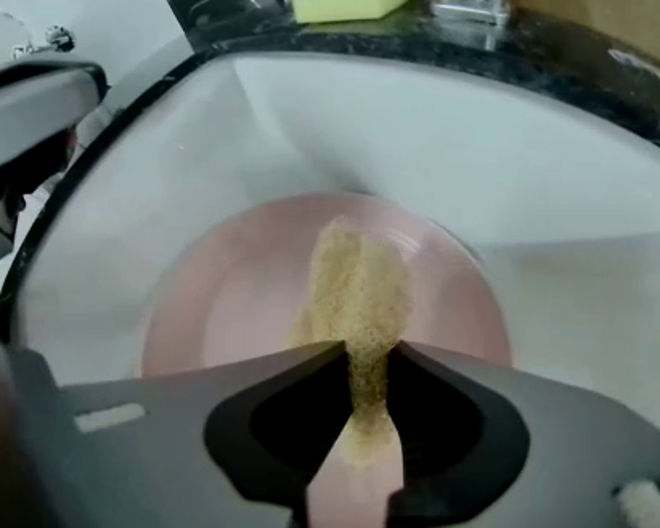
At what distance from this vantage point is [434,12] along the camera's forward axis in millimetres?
86

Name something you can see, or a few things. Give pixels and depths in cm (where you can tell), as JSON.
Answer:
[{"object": "sink", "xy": [593, 186], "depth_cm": 7.5}, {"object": "sponge", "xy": [354, 283]}, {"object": "plate", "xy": [233, 307], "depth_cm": 20.2}]

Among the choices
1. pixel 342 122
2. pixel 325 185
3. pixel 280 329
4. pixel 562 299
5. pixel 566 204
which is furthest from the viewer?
pixel 325 185

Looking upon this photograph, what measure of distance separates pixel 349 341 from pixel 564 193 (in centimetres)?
13.7

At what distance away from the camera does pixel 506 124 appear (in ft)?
0.287

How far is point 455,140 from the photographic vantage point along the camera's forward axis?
11.6cm

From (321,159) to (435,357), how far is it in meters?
0.196

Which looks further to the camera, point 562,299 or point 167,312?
point 167,312

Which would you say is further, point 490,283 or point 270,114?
point 270,114

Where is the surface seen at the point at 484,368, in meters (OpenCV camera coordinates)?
(0.050, 0.037, 0.070)

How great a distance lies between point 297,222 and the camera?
0.218 meters

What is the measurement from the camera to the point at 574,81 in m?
0.047

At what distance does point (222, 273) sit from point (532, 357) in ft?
0.806

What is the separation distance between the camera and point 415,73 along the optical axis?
0.323ft

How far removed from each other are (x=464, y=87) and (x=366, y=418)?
171 millimetres

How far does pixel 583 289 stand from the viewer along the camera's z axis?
0.353 feet

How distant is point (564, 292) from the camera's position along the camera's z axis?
11.9 cm

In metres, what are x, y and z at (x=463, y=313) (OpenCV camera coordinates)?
(0.096, 0.040, 0.162)
